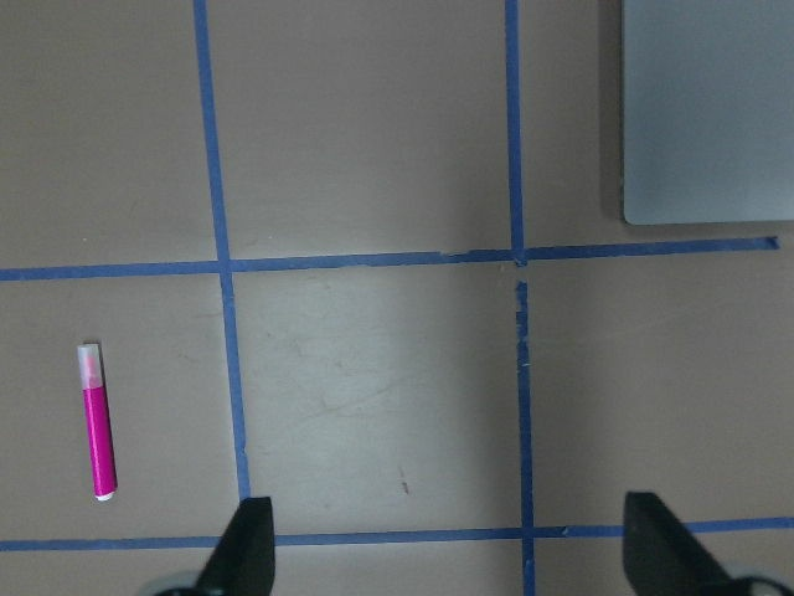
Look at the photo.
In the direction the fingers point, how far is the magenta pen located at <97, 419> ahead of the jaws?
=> 12.3 inches or so.
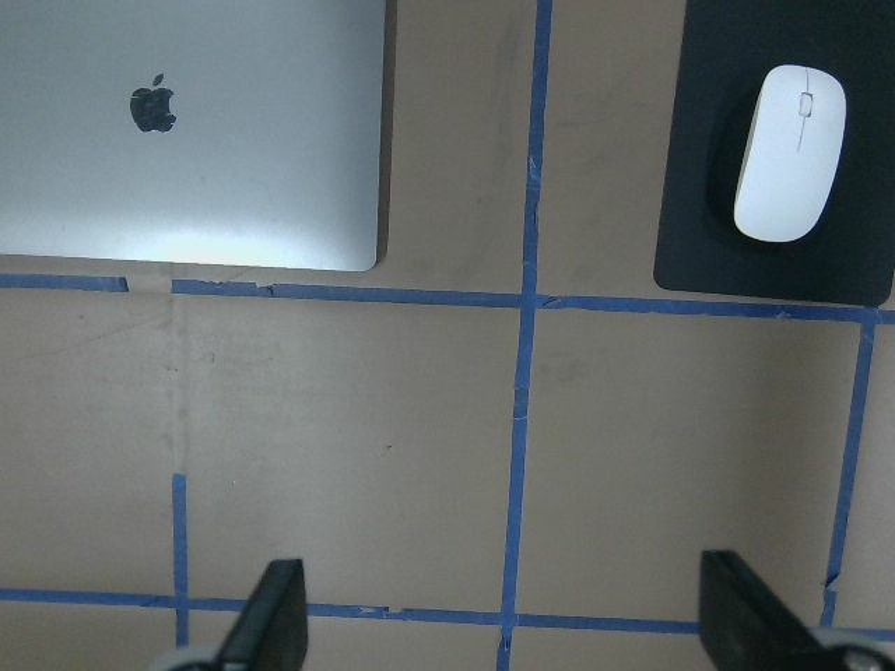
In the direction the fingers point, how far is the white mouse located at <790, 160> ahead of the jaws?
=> 10.7 inches or so.
